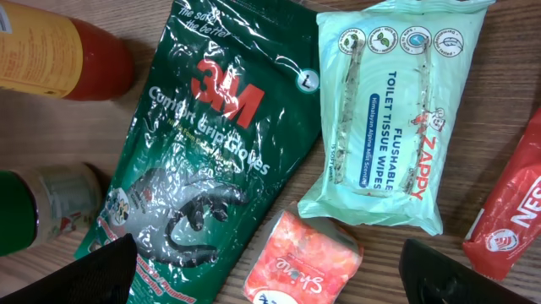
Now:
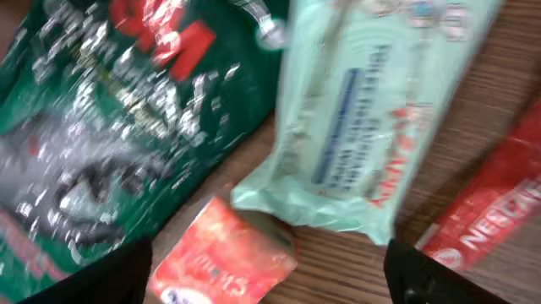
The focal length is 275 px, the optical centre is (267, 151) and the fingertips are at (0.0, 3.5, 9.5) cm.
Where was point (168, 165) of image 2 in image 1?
[245, 193]
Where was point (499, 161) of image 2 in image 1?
[529, 143]
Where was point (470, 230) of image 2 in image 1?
[519, 210]
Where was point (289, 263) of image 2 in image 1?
[354, 259]
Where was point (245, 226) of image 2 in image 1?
[312, 232]
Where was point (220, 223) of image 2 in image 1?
[292, 232]
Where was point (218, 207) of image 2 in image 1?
[289, 219]
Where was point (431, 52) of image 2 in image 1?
[435, 68]
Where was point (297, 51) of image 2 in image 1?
[330, 88]
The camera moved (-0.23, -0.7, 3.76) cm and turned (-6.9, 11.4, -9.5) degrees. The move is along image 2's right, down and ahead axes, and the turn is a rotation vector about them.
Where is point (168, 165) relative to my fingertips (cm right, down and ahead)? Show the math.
In image 1: (245, 193)
Lens distortion: small
With the camera's turn undone = (245, 193) rotated by (6.9, -11.4, 9.5) degrees = (185, 152)
Disparity in x = 185 - 168 = 17 px
Pixels from centre = 185 - 267 = -82 px
Depth = (focal length * move right - pixels from centre * move ahead) / disparity = (275 * (-0.23) - (-82) * 3.76) / 17 = (-63.25 - (-308.32)) / 17 = 245.07 / 17 = 14.4 cm
Right of the camera = (x - centre x) * depth / focal length = (168 - 267) * 14.4 / 275 = -5.2 cm
Down from the camera = (y - centre y) * depth / focal length = (165 - 151) * 14.4 / 275 = 0.7 cm
From the fingertips = (right, down, depth) - fingertips = (-5.2, 0.7, 14.4) - (0.0, 3.5, 9.5) = (-5.2, -2.8, 4.9) cm
Between the fingers? no
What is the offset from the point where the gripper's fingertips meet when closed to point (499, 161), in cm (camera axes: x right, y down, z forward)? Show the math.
In image 1: (529, 143)
Lens distortion: small
With the camera's turn undone = (529, 143) rotated by (6.9, -11.4, 9.5) degrees = (441, 146)
Disparity in x = 441 - 499 = -58 px
Pixels from centre = 441 - 267 = 174 px
Depth = (focal length * move right - pixels from centre * move ahead) / disparity = (275 * (-0.23) - 174 * 3.76) / (-58) = (-63.25 - 654.24) / (-58) = -717.49 / (-58) = 12.4 cm
Right of the camera = (x - centre x) * depth / focal length = (499 - 267) * 12.4 / 275 = 10.5 cm
Down from the camera = (y - centre y) * depth / focal length = (161 - 151) * 12.4 / 275 = 0.5 cm
From the fingertips = (right, down, depth) - fingertips = (10.5, 0.5, 12.4) - (0.0, 3.5, 9.5) = (10.5, -3.0, 2.9) cm
Between the fingers? no
